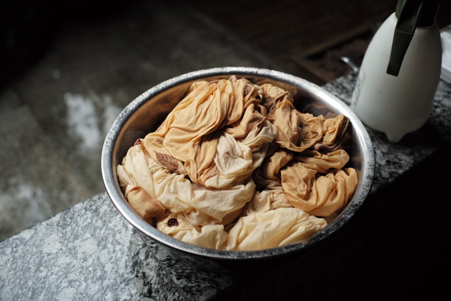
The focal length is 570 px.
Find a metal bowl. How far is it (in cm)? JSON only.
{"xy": [167, 100], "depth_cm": 78.5}
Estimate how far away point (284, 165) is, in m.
0.703
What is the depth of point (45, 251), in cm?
73.9
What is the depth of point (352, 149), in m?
0.746
